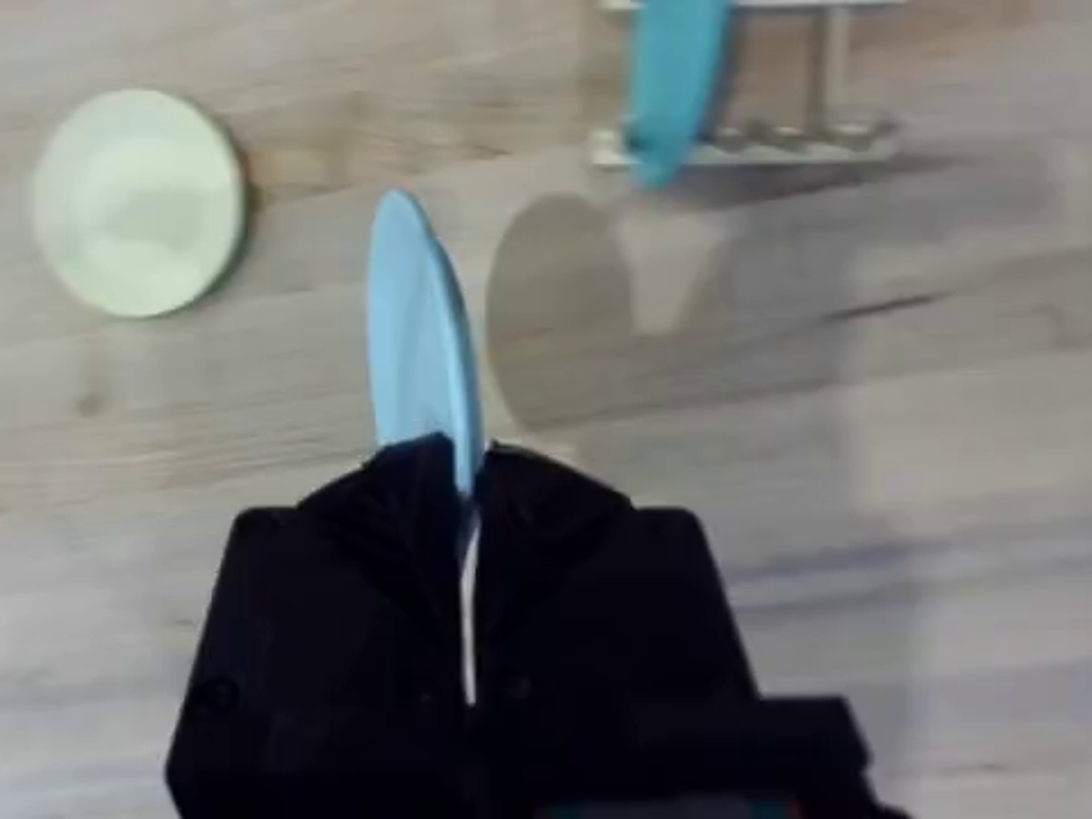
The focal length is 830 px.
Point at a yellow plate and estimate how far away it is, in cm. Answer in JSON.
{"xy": [137, 178], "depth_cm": 43.0}
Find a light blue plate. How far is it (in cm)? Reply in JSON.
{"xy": [658, 60], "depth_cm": 34.3}
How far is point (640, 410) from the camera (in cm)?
40.5
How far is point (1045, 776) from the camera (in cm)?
39.3
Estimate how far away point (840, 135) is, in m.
0.371
